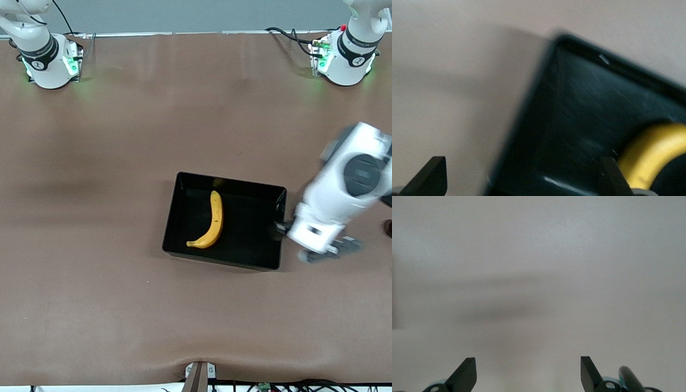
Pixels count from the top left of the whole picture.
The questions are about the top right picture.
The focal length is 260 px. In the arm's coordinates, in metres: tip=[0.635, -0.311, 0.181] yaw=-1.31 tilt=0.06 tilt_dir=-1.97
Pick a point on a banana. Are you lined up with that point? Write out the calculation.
Banana: at (655, 150)
Going straight down, the gripper lands at: (525, 102)
Offset right in the picture ≈ 0.161 m
Offset up in the picture ≈ -0.059 m
Picture right, in the arm's axes = (cos(yaw), sin(yaw)) = (cos(-1.31), sin(-1.31)) = (0.258, -0.966)
Picture up, in the arm's axes = (-sin(yaw), cos(yaw)) = (0.966, 0.258)
Move = offset right * picture right + offset up * picture up = 0.161 * (0.258, -0.966) + (-0.059) * (0.966, 0.258) = (-0.015, -0.171) m
Target = tip + move = (0.635, -0.311) + (-0.015, -0.171) = (0.620, -0.482) m
Length of the move = sqrt((-0.015)^2 + (-0.171)^2) = 0.172 m
Lined up (within 0.02 m)? 0.172 >= 0.02, so no
